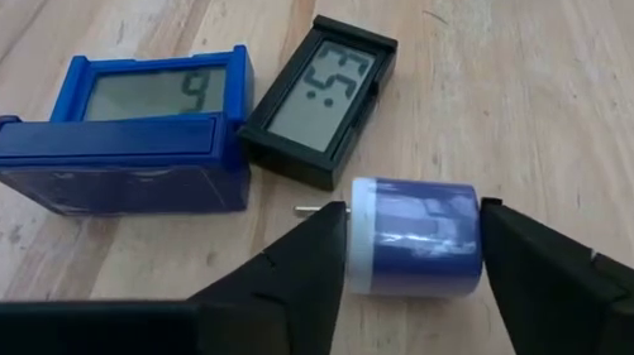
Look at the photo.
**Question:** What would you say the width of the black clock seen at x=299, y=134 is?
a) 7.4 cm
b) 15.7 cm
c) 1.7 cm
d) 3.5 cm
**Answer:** d

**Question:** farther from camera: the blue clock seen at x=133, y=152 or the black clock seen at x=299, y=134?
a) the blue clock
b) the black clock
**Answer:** b

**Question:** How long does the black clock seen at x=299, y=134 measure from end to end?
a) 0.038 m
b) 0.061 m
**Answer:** b

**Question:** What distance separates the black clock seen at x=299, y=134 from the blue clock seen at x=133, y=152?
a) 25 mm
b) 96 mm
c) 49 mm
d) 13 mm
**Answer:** c

